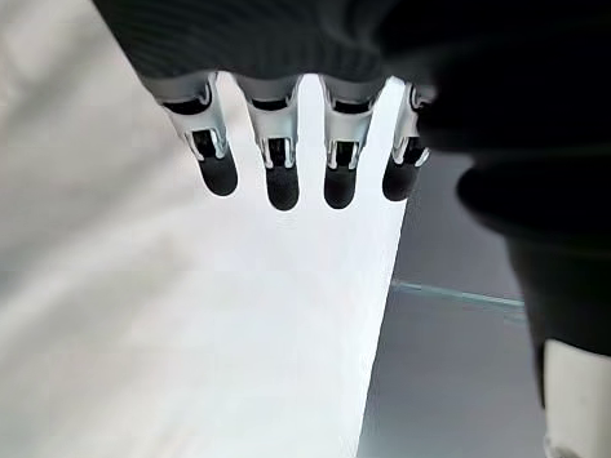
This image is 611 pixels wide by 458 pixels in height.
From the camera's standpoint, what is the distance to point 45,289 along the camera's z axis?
0.192 metres

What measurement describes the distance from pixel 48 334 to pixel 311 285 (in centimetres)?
26.8

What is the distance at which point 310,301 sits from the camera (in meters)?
0.427

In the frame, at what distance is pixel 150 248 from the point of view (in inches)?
9.24

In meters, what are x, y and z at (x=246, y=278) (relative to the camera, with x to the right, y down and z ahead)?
(-0.047, 0.039, 0.314)

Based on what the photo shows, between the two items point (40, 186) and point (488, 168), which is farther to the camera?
point (40, 186)

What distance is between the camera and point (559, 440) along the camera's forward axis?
0.075 m

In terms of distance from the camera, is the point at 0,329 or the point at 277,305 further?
the point at 277,305

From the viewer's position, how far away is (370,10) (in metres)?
0.059

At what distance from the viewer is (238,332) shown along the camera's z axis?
31.2 cm

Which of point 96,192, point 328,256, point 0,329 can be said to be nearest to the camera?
point 0,329

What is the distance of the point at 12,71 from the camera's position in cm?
19.7

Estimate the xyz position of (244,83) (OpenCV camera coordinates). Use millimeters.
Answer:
(-14, -34, 100)

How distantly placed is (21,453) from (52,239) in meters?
0.103

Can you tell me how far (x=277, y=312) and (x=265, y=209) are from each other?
0.097m

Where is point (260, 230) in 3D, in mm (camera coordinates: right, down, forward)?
(-36, 2, 326)

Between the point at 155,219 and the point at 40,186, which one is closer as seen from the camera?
the point at 40,186

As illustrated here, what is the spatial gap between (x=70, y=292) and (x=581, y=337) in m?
0.212

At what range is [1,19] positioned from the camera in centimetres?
19.9

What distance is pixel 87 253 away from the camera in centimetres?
20.7

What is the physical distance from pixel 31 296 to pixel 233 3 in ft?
0.592

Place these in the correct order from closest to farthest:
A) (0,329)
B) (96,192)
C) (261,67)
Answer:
(261,67), (0,329), (96,192)

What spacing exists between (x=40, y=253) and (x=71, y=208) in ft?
0.087
